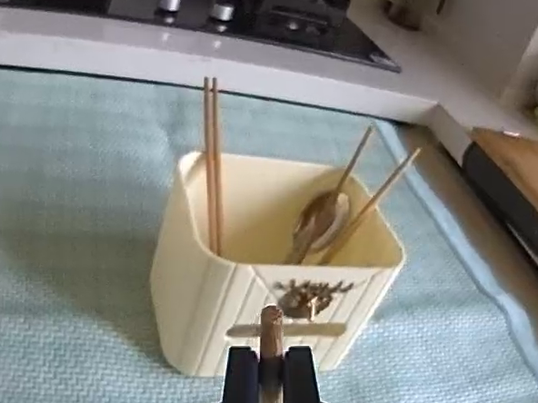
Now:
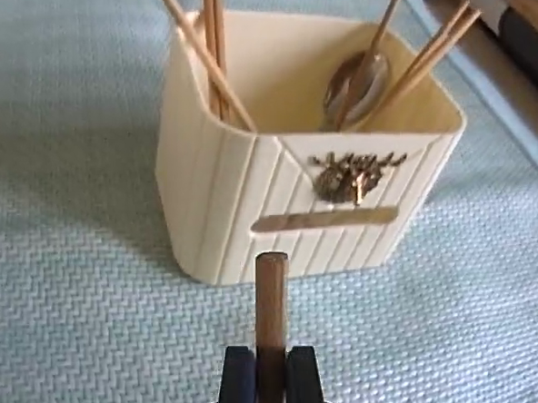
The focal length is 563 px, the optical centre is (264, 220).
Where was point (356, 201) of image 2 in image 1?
[311, 318]
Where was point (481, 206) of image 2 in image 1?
[424, 324]
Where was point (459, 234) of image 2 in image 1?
[402, 347]
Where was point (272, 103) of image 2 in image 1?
[249, 234]
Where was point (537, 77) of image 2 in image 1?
[493, 207]
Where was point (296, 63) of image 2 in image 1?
[273, 199]
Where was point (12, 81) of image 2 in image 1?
[31, 183]
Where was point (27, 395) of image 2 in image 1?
out of view
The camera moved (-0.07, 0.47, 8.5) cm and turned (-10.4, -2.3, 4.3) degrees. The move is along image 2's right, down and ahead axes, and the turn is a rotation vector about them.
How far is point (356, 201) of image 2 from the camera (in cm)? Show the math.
In image 1: (311, 318)
Lens distortion: small
Corrected for the turn = (311, 318) rotated by (10.4, 2.3, -4.3) degrees = (336, 211)
Shift in x = 336 - 356 = -20 px
Pixels from centre = 336 - 264 = 72 px
Depth = (focal length * move right - pixels from centre * move ahead) / shift = (563 * (-0.07) - 72 * 8.5) / (-20) = (-39.41 - 612) / (-20) = -651.41 / (-20) = 32.6 cm
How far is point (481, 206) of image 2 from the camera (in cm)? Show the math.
In image 1: (424, 324)
Lens distortion: too large to triangulate
Estimated depth: about 46.3 cm
